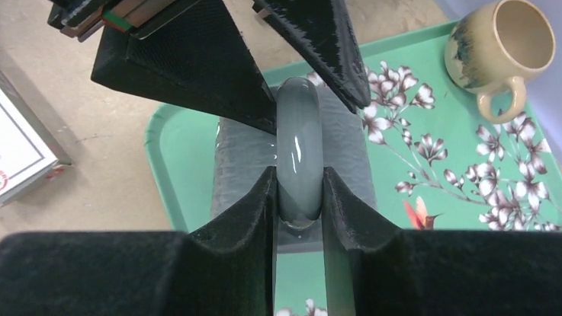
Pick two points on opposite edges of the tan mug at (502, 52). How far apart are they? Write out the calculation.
Real span ≈ 9.3 cm
Edge pixels: (470, 13), (526, 81)
Span in pixels = √((526 − 470)² + (81 − 13)²) = 88 px
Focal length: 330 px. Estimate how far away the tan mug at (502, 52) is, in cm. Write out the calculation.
Depth = focal length × real span / span in pixels = 330 × 9.3 / 88 = 34.9 cm
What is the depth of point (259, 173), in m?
0.16
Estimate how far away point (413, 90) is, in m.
0.40
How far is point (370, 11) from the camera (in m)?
0.41
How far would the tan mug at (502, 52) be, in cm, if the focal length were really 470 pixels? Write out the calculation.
Depth = focal length × real span / span in pixels = 470 × 9.3 / 88 = 49.7 cm
